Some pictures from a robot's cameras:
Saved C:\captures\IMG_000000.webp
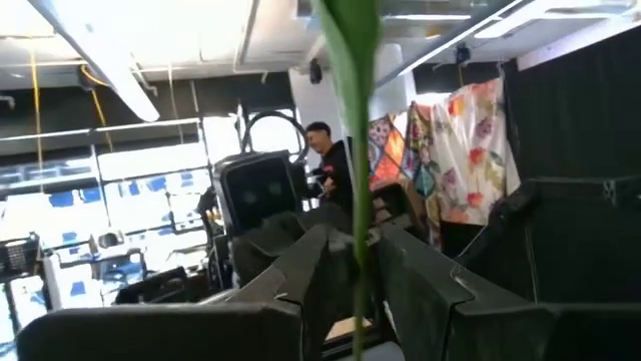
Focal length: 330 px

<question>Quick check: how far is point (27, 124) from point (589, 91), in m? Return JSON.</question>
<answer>{"answer_m": 5.37}</answer>
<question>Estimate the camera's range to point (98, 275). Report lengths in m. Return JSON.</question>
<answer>{"answer_m": 3.40}</answer>
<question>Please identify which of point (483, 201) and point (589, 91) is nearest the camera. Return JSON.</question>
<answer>{"answer": "point (589, 91)"}</answer>
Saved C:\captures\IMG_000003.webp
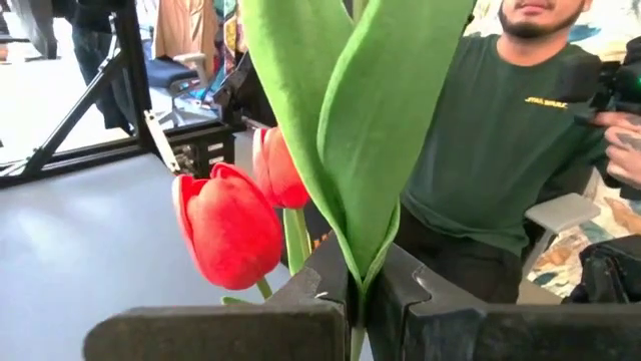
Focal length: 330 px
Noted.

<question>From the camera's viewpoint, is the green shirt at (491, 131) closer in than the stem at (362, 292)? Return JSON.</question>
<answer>{"answer": false}</answer>
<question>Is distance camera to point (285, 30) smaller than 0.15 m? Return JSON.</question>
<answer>{"answer": true}</answer>
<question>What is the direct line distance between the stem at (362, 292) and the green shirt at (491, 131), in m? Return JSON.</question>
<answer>{"answer_m": 0.84}</answer>
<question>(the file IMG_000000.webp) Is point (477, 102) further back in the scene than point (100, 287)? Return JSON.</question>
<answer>{"answer": false}</answer>
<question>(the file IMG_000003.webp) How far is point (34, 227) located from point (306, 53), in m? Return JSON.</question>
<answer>{"answer_m": 0.66}</answer>
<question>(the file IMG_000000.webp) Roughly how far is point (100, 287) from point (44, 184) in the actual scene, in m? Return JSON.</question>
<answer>{"answer_m": 1.45}</answer>
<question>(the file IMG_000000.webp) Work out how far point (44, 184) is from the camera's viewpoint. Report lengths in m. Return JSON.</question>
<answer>{"answer_m": 3.74}</answer>
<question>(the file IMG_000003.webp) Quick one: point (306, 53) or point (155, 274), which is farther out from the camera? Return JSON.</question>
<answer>{"answer": "point (155, 274)"}</answer>
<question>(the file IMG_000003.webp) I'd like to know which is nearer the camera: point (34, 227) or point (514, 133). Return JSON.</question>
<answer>{"answer": "point (34, 227)"}</answer>
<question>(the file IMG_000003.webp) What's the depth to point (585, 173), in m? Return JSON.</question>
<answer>{"answer_m": 0.96}</answer>
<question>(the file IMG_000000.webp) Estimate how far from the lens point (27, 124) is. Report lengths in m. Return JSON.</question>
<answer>{"answer_m": 3.77}</answer>
